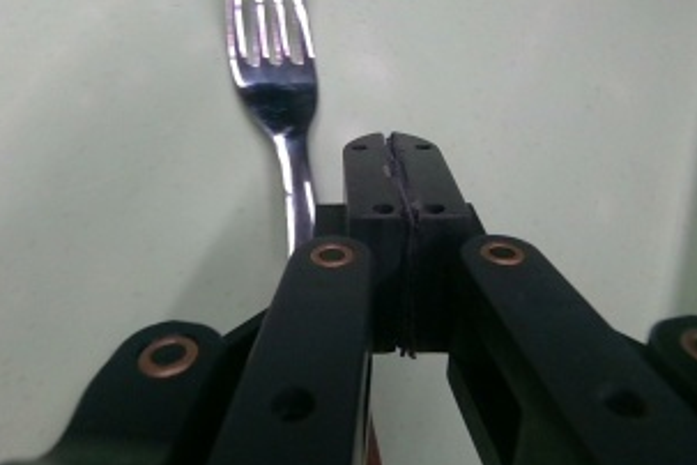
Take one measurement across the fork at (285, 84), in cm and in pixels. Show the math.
Real span ≈ 2.3 cm
Opposite edges: (238, 91), (315, 80)
Span in pixels = √((315 - 238)² + (91 - 80)²) = 78 px
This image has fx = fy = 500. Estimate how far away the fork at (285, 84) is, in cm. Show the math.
Distance = focal length · real span / span in pixels = 500 · 2.3 / 78 = 14.7 cm
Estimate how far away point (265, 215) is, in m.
0.13
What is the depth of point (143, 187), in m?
0.13
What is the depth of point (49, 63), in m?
0.13
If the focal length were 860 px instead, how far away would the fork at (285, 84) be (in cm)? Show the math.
Distance = focal length · real span / span in pixels = 860 · 2.3 / 78 = 25.4 cm
